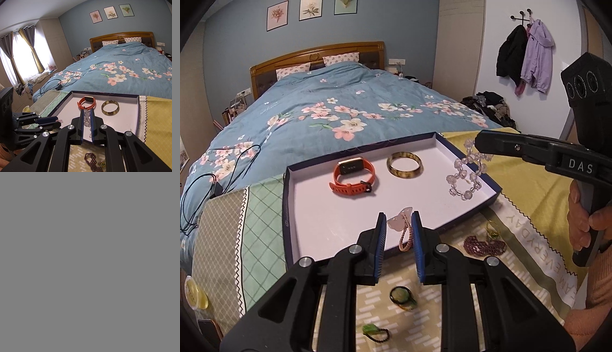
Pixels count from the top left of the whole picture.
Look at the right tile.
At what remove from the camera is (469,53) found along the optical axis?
4.996ft

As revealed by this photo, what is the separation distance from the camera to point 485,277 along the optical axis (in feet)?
0.188

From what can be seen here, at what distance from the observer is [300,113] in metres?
0.576

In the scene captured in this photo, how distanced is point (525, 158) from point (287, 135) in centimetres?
59.6

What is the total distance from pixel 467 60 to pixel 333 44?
5.551 ft

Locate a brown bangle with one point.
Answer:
(404, 165)

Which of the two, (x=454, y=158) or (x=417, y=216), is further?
(x=454, y=158)

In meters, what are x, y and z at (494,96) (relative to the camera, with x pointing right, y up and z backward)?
(1.006, 0.815, -1.379)

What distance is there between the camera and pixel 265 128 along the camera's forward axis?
1.931ft

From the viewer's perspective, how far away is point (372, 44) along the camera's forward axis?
65.12 inches

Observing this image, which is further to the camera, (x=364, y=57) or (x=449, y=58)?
(x=449, y=58)

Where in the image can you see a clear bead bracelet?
[465, 176]

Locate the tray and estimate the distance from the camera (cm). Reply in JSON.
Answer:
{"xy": [287, 216], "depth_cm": 17.5}

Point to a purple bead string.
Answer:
(483, 245)

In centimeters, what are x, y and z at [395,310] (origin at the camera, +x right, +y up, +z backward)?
(-0.2, -13.6, -12.5)

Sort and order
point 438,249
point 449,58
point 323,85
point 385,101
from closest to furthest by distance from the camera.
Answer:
point 438,249
point 385,101
point 323,85
point 449,58

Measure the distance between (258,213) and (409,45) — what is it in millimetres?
2591

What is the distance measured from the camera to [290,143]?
426 millimetres

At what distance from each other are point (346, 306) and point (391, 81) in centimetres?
148.1

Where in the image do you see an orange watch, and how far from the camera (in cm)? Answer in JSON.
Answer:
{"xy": [352, 178], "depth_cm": 26.3}

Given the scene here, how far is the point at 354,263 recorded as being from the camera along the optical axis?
0.069 metres

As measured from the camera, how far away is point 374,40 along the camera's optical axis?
1670 mm
